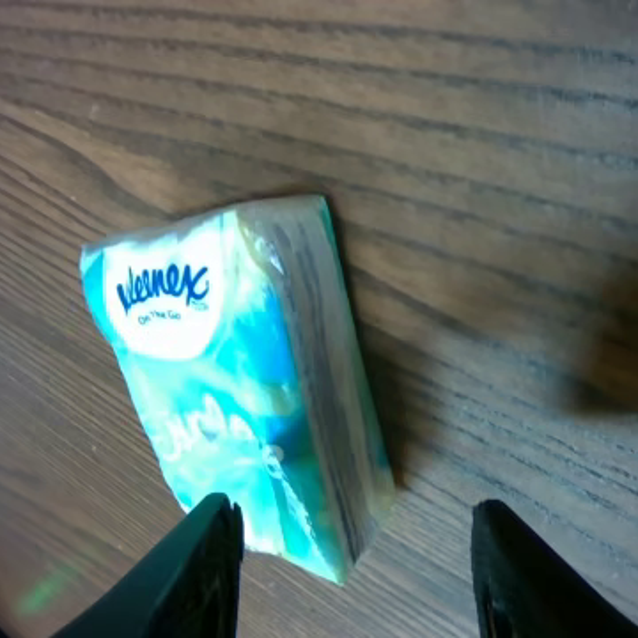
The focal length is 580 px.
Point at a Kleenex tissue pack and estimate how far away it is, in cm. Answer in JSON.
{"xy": [217, 295], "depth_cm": 9.9}
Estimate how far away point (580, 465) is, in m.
0.108
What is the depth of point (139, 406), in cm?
12.3
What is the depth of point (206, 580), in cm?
7.3
